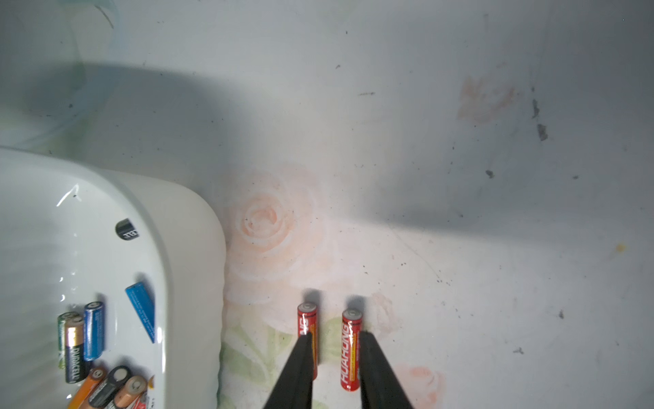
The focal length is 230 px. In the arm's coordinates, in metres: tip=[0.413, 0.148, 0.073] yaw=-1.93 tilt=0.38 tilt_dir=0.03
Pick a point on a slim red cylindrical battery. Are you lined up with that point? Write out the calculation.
Slim red cylindrical battery: at (353, 317)
Where the gripper would land: (342, 279)
Error right in the image ≈ 0.008 m
Error up in the image ≈ -0.019 m
Image right, in the arm's axes = (cos(yaw), sin(yaw)) = (cos(-1.93), sin(-1.93)) = (-0.352, -0.936)
Image up, in the arm's axes = (-sin(yaw), cos(yaw)) = (0.936, -0.352)
Move = error right * image right + error up * image up = 0.008 * (-0.352, -0.936) + (-0.019) * (0.936, -0.352) = (-0.021, -0.001) m
Target = tip + move = (0.413, 0.148) + (-0.021, -0.001) = (0.392, 0.147) m
Distance to move = sqrt((-0.021)^2 + (-0.001)^2) = 0.021 m
Lined up (within 0.02 m)? 0.021 >= 0.02, so no
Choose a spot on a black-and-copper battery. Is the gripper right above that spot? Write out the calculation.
Black-and-copper battery: at (73, 327)
Where the gripper would land: (342, 279)
Error right in the image ≈ -0.209 m
Error up in the image ≈ -0.046 m
Image right, in the arm's axes = (cos(yaw), sin(yaw)) = (cos(-1.93), sin(-1.93)) = (-0.352, -0.936)
Image up, in the arm's axes = (-sin(yaw), cos(yaw)) = (0.936, -0.352)
Move = error right * image right + error up * image up = -0.209 * (-0.352, -0.936) + (-0.046) * (0.936, -0.352) = (0.031, 0.212) m
Target = tip + move = (0.413, 0.148) + (0.031, 0.212) = (0.444, 0.360) m
Distance to move = sqrt(0.031^2 + 0.212^2) = 0.214 m
Lined up (within 0.02 m)? 0.214 >= 0.02, so no
